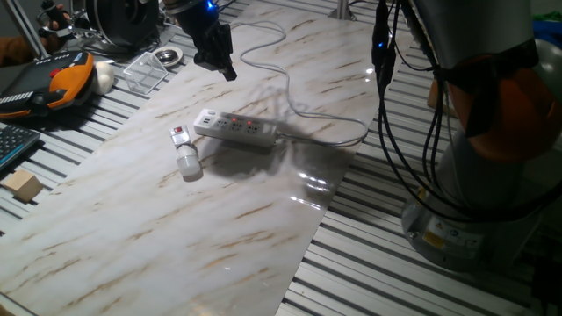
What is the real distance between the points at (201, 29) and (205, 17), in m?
0.023
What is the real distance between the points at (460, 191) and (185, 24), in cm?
56.3
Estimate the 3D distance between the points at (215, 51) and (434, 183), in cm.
47.6
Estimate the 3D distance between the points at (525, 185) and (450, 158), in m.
0.122
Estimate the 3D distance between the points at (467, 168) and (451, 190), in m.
0.044
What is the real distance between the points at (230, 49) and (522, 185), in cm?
59.1
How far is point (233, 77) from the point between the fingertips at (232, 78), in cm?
1.5
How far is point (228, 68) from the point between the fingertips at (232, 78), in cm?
3.1
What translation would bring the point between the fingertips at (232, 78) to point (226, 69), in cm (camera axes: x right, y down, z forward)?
-0.9, -1.2, -2.8
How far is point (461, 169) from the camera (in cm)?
67.1
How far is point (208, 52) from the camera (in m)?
0.783
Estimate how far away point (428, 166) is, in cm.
73.0
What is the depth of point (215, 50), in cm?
78.6
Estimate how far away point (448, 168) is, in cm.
68.5
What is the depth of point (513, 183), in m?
0.650
